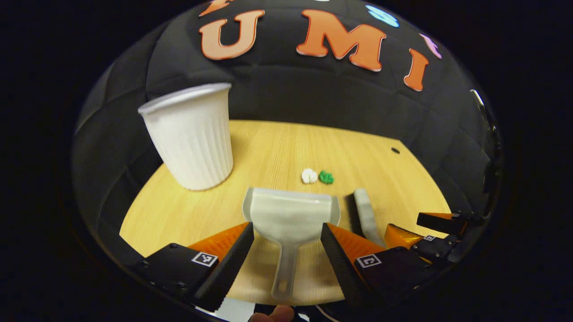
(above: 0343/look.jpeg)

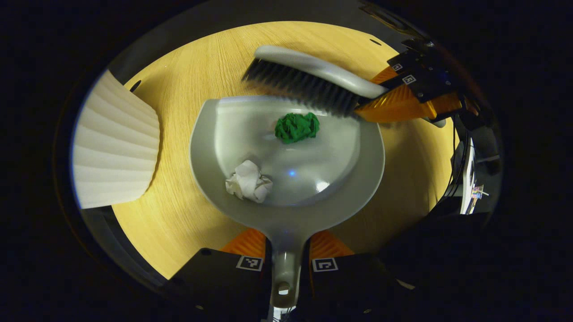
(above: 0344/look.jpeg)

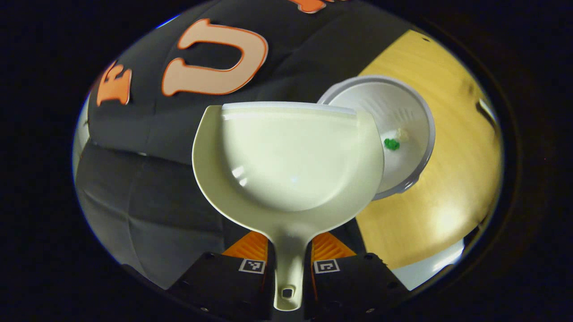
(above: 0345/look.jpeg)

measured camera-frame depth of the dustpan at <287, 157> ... 14.5 cm
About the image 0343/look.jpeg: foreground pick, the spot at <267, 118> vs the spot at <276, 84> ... the spot at <276, 84>
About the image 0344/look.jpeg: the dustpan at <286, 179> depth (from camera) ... 14.6 cm
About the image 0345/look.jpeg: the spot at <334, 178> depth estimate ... 14.4 cm
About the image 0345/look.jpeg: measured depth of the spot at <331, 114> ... 13.8 cm
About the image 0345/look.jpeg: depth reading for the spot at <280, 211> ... 13.8 cm
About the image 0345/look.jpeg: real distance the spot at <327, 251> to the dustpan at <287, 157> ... 10.5 cm
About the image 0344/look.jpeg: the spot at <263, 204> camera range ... 14.0 cm
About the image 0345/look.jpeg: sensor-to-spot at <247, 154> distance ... 14.6 cm
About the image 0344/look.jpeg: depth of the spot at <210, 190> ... 11.7 cm
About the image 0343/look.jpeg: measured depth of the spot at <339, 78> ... 39.3 cm
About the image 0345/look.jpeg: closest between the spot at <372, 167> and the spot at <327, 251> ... the spot at <327, 251>
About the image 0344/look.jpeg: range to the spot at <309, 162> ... 14.8 cm
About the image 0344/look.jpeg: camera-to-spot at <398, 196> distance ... 16.8 cm
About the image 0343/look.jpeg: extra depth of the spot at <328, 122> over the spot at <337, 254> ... 46.5 cm
